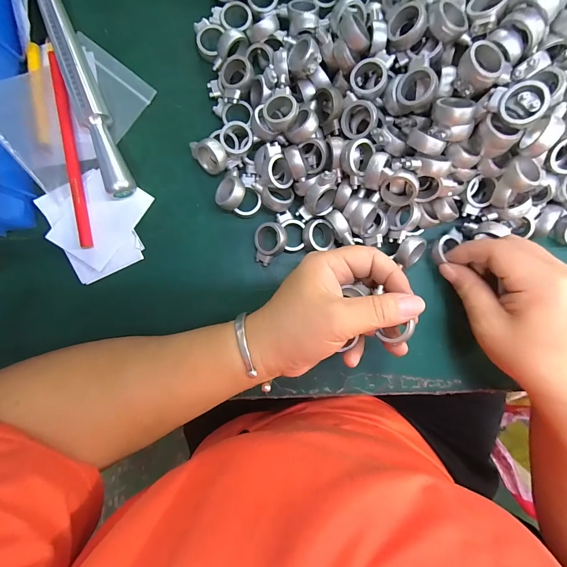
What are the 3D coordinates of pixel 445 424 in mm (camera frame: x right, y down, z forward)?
(190, 165, 369)

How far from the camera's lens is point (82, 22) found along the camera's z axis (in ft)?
0.840

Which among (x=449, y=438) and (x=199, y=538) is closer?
(x=199, y=538)

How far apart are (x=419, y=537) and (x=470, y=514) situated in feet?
0.130

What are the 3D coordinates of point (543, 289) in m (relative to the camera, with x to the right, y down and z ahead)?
(0.159, 0.004, 0.193)

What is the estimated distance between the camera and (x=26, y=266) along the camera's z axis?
10.58 inches

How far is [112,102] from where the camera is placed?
261 mm

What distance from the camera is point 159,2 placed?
10.14 inches

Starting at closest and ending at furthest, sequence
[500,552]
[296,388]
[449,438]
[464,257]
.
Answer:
[500,552], [464,257], [296,388], [449,438]

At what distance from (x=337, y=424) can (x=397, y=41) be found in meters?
0.321

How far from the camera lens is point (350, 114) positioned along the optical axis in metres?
0.245

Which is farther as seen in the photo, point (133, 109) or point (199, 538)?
point (133, 109)

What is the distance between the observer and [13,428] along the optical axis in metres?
0.177

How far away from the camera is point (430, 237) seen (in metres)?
0.267

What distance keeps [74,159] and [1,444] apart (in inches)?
7.98

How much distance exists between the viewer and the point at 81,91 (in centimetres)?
24.2

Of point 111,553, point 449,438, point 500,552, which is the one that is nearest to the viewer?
point 111,553

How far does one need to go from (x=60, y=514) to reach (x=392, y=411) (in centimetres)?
31.0

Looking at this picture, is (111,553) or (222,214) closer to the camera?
(111,553)

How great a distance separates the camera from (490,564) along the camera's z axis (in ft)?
0.568

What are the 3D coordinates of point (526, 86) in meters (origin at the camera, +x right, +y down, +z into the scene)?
(0.151, -0.122, 0.196)

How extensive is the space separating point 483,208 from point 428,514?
8.71 inches

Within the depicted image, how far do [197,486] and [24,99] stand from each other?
301 mm
